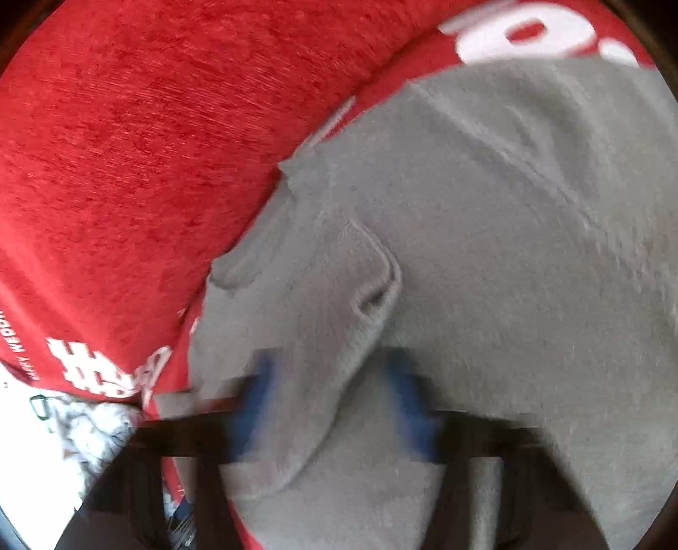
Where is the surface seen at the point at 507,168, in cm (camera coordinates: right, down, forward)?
(7.6, -4.9, 9.4)

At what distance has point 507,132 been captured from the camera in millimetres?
93

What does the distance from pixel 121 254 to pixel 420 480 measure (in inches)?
9.99

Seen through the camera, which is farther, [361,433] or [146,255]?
[146,255]

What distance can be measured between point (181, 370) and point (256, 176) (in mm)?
313

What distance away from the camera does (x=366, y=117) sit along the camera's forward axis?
14.3cm

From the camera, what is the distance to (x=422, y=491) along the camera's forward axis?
9.9 cm

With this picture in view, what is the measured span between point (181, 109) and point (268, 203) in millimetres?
112

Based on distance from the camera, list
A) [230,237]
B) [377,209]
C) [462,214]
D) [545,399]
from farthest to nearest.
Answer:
[230,237] > [377,209] > [462,214] > [545,399]

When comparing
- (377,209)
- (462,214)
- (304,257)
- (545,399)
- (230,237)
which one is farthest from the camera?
(230,237)

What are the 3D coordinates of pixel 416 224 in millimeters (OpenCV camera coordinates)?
(38, -25, 123)

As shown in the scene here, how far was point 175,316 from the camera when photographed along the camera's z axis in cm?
30.1

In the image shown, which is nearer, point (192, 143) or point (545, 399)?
point (545, 399)

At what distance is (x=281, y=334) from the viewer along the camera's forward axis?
0.178 meters

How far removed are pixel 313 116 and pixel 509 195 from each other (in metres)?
0.133

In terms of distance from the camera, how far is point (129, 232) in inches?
5.74

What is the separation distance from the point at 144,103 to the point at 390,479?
0.780ft

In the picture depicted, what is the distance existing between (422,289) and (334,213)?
70 millimetres

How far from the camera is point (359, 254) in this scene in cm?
14.3

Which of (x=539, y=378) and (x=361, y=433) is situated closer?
(x=539, y=378)

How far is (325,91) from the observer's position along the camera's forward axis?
13.9 centimetres

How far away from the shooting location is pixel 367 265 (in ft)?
0.455

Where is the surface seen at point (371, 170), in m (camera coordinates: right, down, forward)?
(0.019, -0.059, 0.140)
